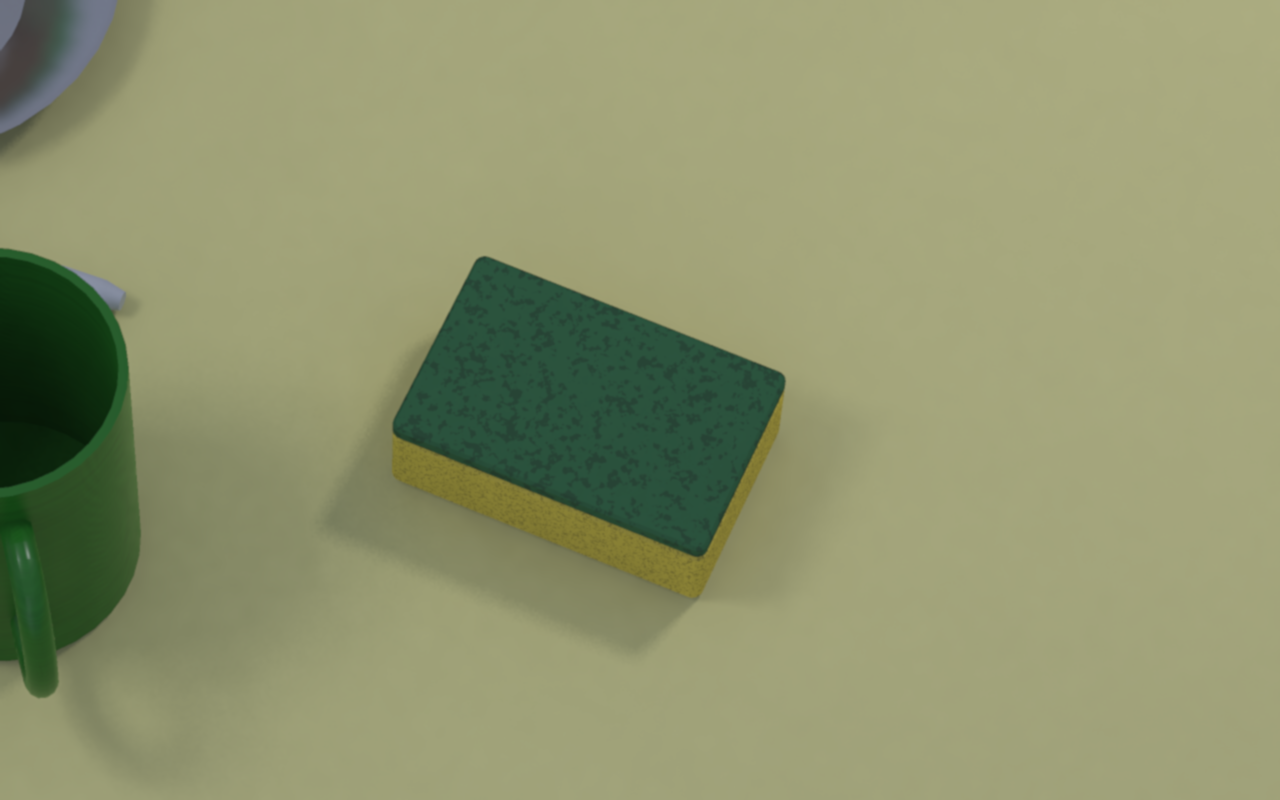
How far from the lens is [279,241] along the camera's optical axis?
1859mm

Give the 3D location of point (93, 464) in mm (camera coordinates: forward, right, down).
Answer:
(1701, -161, 19)

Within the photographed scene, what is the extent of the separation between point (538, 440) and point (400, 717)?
96 mm

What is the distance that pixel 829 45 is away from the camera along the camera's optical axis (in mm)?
1903

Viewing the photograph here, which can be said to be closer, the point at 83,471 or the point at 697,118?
the point at 83,471

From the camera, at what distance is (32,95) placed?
1.86 m

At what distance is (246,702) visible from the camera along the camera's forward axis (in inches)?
70.09

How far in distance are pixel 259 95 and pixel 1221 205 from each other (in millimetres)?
317

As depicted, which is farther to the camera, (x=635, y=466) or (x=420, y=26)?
(x=420, y=26)

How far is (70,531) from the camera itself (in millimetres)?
1722

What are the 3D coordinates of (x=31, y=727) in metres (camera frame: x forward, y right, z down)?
(1.773, -0.187, 0.101)

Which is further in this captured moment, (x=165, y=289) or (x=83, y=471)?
(x=165, y=289)

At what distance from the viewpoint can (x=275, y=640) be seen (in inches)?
70.50

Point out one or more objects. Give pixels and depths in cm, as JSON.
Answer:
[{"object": "mug", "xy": [42, 427], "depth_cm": 181.6}]

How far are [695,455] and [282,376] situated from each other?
0.465 ft

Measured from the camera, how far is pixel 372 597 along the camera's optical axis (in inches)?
70.84

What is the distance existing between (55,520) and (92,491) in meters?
0.01

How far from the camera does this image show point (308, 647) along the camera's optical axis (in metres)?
1.79
